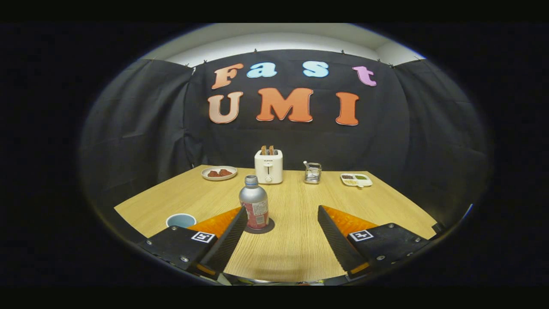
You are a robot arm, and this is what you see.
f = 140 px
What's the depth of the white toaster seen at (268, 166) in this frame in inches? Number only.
26.7
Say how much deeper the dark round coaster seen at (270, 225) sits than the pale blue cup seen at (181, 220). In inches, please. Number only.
4.6
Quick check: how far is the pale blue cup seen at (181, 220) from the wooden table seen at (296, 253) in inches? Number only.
12.3
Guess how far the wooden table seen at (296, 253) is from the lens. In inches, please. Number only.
9.9
